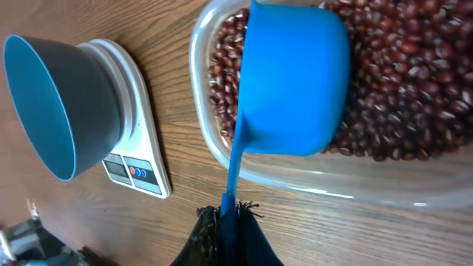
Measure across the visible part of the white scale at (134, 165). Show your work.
Actual span ≈ 21.6 cm
Edges: (103, 39), (140, 191)
Span in pixels = √((140 - 103)² + (191 - 39)²) = 156 px
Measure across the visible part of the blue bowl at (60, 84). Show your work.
Actual span ≈ 13.7 cm
Edges: (33, 38), (95, 163)
Span in pixels = √((95 - 33)² + (163 - 38)²) = 140 px
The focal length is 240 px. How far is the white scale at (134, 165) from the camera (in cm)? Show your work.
Depth = focal length × actual span / span in pixels = 240 × 21.6 / 156 = 33.2 cm
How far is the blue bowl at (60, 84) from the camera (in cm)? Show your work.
Depth = focal length × actual span / span in pixels = 240 × 13.7 / 140 = 23.5 cm
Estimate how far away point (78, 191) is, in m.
0.57
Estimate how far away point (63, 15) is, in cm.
38.1
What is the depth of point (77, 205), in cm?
60.7
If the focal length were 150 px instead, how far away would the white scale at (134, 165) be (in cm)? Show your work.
Depth = focal length × actual span / span in pixels = 150 × 21.6 / 156 = 20.8 cm
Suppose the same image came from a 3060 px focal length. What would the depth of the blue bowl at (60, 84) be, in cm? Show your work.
Depth = focal length × actual span / span in pixels = 3060 × 13.7 / 140 = 299.4 cm
